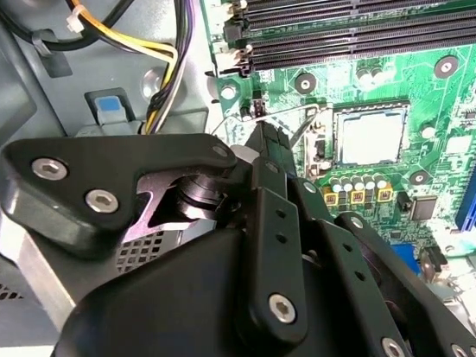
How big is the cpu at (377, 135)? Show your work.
True size ≈ 4.0 cm
Edge pixels: (334, 139), (402, 134)
Apparent size = √((402 − 334)² + (139 − 134)²) = 68 px
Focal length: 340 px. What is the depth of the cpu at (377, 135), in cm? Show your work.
Depth = focal length × true size / apparent size = 340 × 4.0 / 68 = 20.0 cm
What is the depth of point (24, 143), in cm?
7.5
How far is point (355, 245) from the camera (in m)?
0.106
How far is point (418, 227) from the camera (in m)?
0.264
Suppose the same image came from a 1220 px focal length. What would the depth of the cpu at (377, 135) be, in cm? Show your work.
Depth = focal length × true size / apparent size = 1220 × 4.0 / 68 = 71.8 cm
